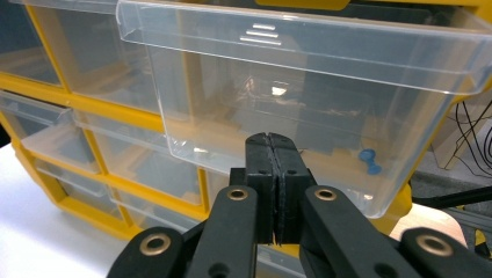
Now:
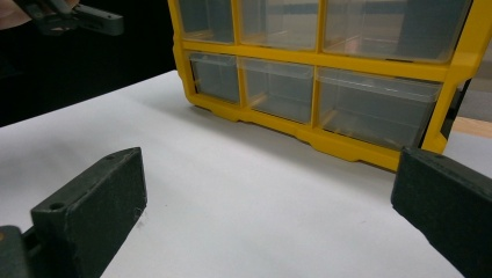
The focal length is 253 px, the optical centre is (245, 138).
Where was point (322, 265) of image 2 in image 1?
out of view
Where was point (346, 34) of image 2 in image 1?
hidden
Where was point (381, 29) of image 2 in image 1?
hidden
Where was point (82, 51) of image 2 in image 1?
out of view
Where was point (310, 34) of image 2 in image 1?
[194, 189]
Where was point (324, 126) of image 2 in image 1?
hidden
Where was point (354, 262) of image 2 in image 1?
out of view
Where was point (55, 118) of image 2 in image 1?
out of view
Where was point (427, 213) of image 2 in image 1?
on the gripper
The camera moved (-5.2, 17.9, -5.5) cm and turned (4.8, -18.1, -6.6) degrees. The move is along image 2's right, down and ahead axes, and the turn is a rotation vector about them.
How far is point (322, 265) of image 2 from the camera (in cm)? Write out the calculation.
Same point in image 1: out of view, so can't triangulate
Depth ≈ 19.4 cm
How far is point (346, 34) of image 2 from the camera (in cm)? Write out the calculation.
Same point in image 1: hidden, so can't triangulate
Depth ≈ 25.3 cm
